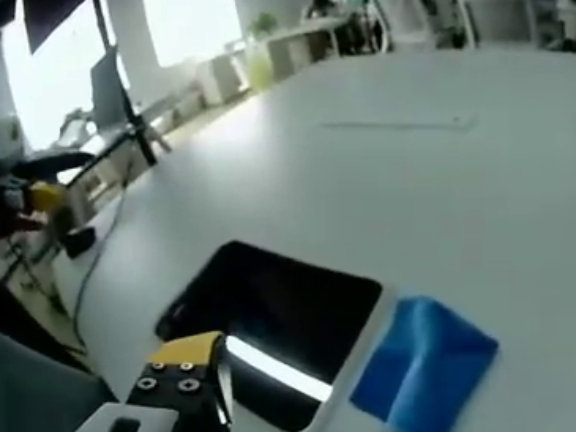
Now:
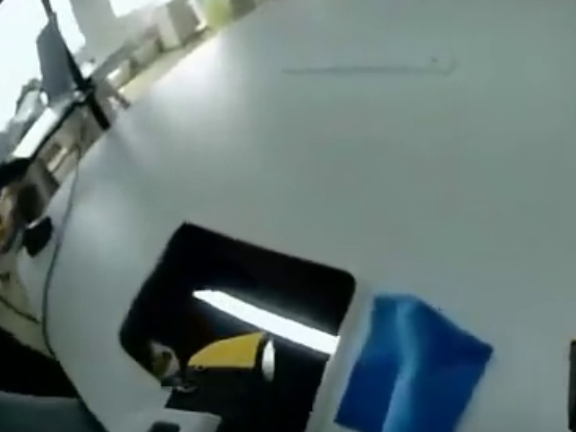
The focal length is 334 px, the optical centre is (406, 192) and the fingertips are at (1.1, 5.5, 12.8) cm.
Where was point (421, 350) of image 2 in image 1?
[433, 337]
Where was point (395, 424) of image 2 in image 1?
[403, 399]
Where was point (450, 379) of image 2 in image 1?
[457, 367]
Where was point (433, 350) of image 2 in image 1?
[443, 338]
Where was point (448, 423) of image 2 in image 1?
[454, 405]
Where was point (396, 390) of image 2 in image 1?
[408, 375]
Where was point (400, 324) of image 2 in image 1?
[415, 320]
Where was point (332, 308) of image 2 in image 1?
[358, 309]
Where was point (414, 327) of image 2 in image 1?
[428, 319]
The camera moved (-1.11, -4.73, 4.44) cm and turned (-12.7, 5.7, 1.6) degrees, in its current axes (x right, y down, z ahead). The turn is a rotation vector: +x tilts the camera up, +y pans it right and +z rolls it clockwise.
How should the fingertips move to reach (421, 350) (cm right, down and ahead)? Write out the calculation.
Match in image 1: (433, 337)
Lens distortion: large, but it has little effect on this depth
Without the rotation = (433, 337) rotated by (12.7, -5.7, -1.6) degrees = (402, 255)
Disparity in y = 255 - 350 = -95 px
Pixels from centre = 255 - 192 = 63 px
Depth = (focal length * move down - pixels from centre * move ahead) / disparity = (334 * (-4.73) - 63 * 4.44) / (-95) = (-1579.82 - 279.72) / (-95) = -1859.54 / (-95) = 19.6 cm
Right of the camera ≈ 1.0 cm
Down from the camera ≈ 10.1 cm
From the fingertips = (right, down, depth) - fingertips = (1.0, 10.1, 19.6) - (1.1, 5.5, 12.8) = (-0.1, 4.6, 6.8) cm
Between the fingers? no
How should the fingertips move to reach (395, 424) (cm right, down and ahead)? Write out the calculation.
Match in image 1: (403, 399)
Lens distortion: too large to triangulate
Depth by eye ≈ 16.3 cm
Right of the camera ≈ -0.6 cm
Down from the camera ≈ 13.8 cm
From the fingertips = (right, down, depth) - fingertips = (-0.6, 13.8, 16.3) - (1.1, 5.5, 12.8) = (-1.7, 8.3, 3.5) cm
Between the fingers? no
